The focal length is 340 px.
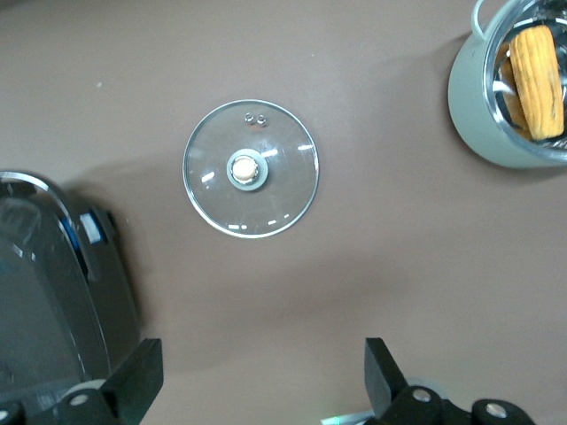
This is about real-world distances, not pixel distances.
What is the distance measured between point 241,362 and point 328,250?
274 mm

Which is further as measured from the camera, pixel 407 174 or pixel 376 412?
pixel 407 174

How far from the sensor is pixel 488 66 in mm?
443

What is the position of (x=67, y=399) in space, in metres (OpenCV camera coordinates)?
(-0.067, 0.056, 0.104)

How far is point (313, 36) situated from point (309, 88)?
0.085m

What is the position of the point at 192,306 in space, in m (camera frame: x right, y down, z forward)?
(-0.176, 0.170, 0.644)

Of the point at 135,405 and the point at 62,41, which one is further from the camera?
the point at 62,41

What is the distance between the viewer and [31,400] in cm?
47.0

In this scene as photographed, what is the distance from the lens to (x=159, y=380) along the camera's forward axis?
14.6 cm

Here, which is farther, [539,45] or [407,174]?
[407,174]

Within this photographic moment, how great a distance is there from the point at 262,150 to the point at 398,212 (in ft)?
0.856

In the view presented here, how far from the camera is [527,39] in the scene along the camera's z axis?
0.469 meters

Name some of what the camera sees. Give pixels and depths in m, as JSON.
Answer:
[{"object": "pot", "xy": [483, 97], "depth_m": 0.456}, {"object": "lid", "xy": [251, 169], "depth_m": 0.545}, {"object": "corn", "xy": [538, 66], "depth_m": 0.470}]

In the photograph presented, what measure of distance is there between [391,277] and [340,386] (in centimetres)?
23.1

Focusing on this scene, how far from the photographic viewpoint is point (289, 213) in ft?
2.007

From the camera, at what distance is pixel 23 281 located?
0.450 metres

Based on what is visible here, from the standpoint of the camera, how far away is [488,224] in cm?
59.2

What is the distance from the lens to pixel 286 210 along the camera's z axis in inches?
24.06
